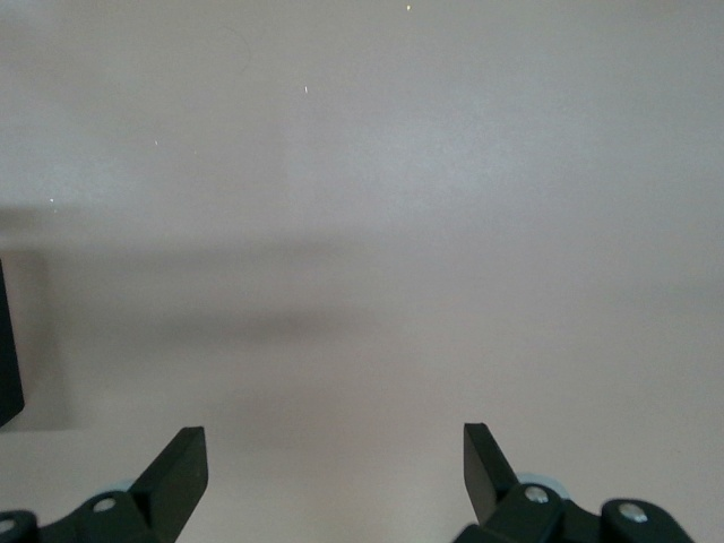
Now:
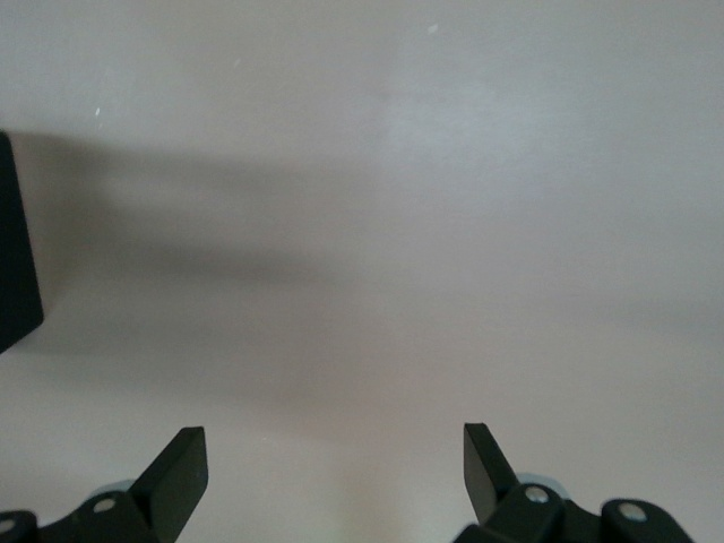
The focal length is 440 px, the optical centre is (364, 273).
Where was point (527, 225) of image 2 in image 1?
[423, 231]
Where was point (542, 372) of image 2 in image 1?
[469, 360]
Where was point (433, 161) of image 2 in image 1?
[331, 190]
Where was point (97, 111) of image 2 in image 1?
[51, 201]
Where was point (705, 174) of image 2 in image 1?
[564, 162]
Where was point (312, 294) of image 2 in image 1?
[252, 320]
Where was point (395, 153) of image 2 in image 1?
[298, 189]
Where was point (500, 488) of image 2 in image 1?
on the gripper
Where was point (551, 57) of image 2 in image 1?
[409, 91]
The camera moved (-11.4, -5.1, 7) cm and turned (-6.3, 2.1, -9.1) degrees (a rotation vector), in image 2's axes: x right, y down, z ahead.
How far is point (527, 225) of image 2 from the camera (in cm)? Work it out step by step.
Match in image 1: (423, 231)
Lens distortion: small
Without the rotation = (423, 231) rotated by (6.3, -2.1, 9.1) degrees = (417, 191)
Shift in x = 417 - 527 = -110 px
Pixels from centre = 417 - 364 = 53 px
Depth = (focal length × move right - pixels from centre × move ahead) / shift = (440 × (-11.4) - 53 × 7) / (-110) = (-5016 - 371) / (-110) = -5387 / (-110) = 49.0 cm
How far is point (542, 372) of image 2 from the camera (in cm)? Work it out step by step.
Match in image 1: (469, 360)
Lens distortion: small
Without the rotation = (469, 360) rotated by (6.3, -2.1, 9.1) degrees = (440, 324)
Shift in x = 440 - 542 = -102 px
Pixels from centre = 440 - 364 = 76 px
Depth = (focal length × move right - pixels from centre × move ahead) / shift = (440 × (-11.4) - 76 × 7) / (-102) = (-5016 - 532) / (-102) = -5548 / (-102) = 54.4 cm
